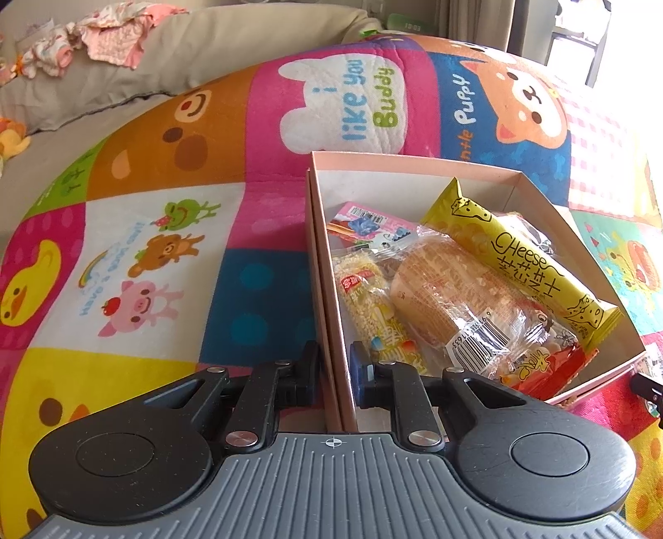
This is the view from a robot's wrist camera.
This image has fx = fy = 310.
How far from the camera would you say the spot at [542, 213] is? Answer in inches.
7.9

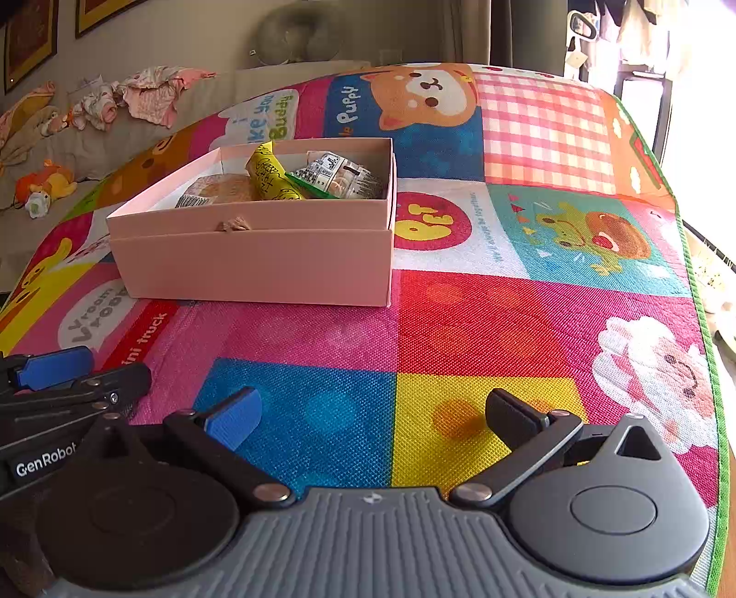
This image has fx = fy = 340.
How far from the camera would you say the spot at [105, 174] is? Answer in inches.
39.8

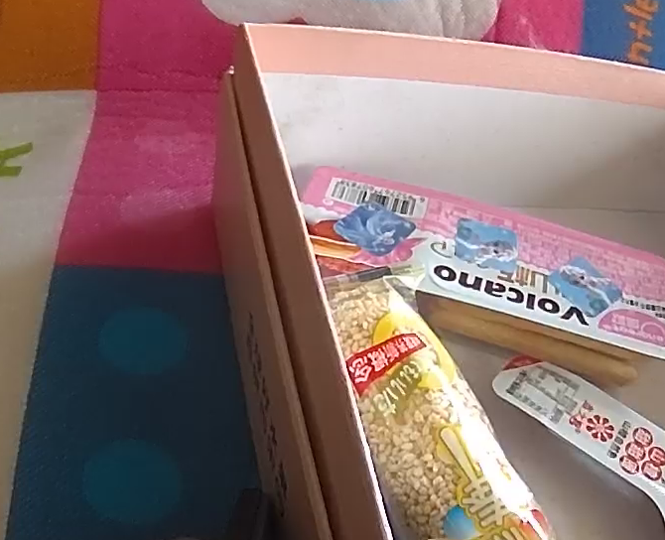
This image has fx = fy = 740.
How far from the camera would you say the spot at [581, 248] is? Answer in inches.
8.8

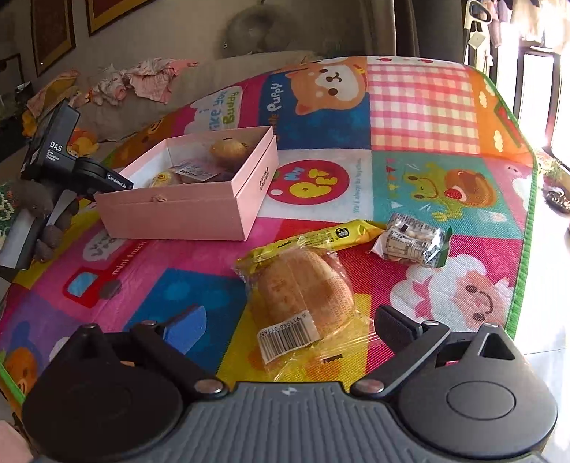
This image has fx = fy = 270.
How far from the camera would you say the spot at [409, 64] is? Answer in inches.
15.9

